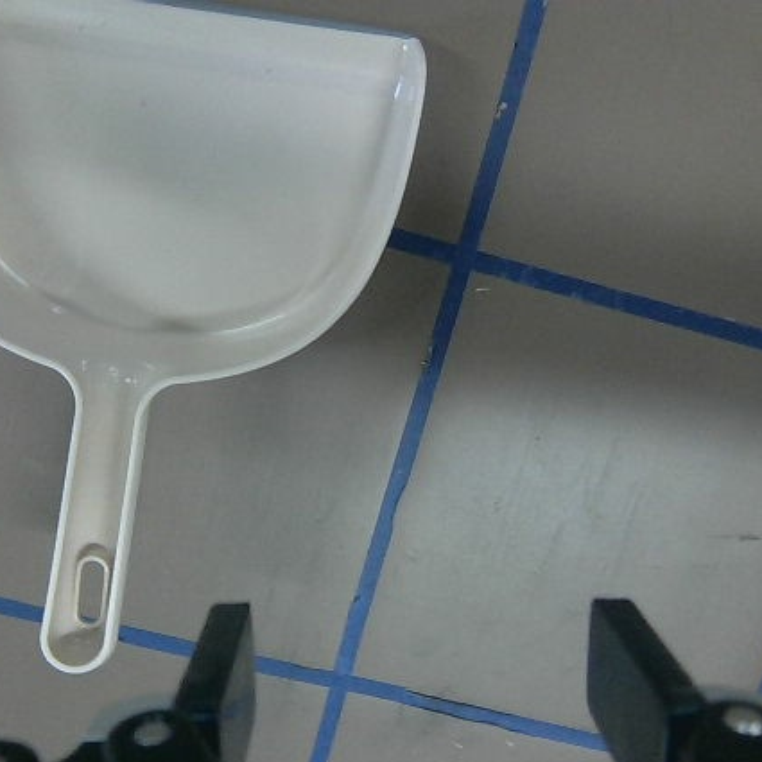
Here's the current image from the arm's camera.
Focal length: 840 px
- the handle width across (cm): 2.9
- the handle max extent (cm): 12.8
- the handle range from camera (cm): 36.1
